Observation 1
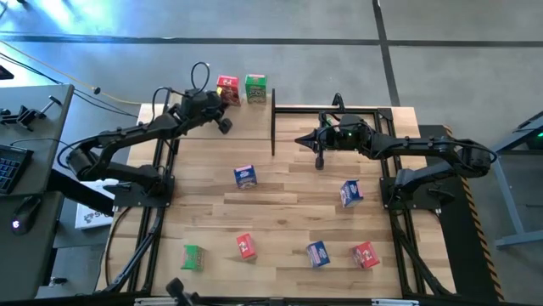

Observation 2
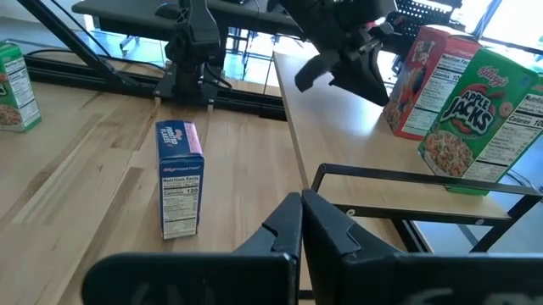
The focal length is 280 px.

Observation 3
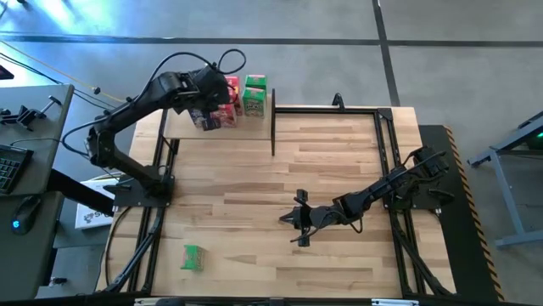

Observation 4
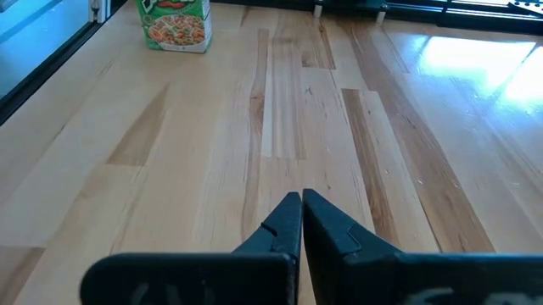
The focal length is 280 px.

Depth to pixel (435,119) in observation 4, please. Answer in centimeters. 29.9 cm
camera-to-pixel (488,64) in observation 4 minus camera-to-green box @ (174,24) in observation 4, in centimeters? 7.9 cm
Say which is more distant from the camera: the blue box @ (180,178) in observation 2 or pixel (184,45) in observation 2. Pixel (184,45) in observation 2
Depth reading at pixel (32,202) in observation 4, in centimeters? 19.4 cm
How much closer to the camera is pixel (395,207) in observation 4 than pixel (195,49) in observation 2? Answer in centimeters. 29.1 cm
